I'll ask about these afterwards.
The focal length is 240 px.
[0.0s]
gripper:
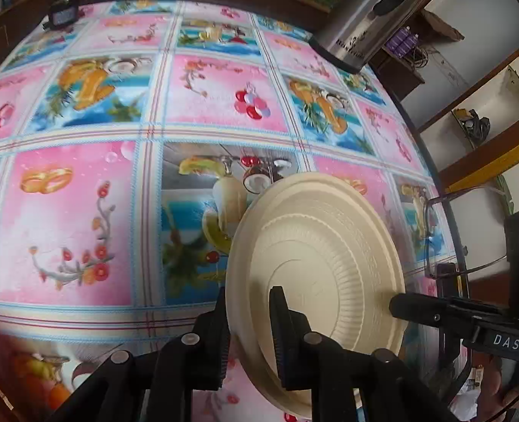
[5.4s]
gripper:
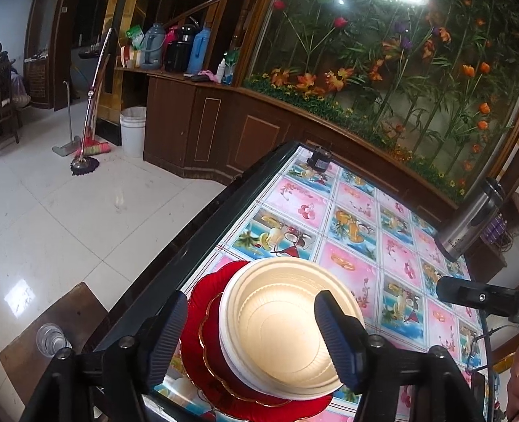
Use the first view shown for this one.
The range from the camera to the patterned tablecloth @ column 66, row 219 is 12.5 cm.
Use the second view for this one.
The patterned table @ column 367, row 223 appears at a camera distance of 55.3 cm.
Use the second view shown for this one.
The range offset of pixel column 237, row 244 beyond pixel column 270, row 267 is 13.6 cm.
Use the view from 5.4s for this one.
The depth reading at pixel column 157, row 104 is 142.0 cm.
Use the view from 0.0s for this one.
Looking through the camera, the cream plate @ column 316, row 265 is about 16.6 cm away.
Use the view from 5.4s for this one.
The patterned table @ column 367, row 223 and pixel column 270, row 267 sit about 41.0 cm from each other.
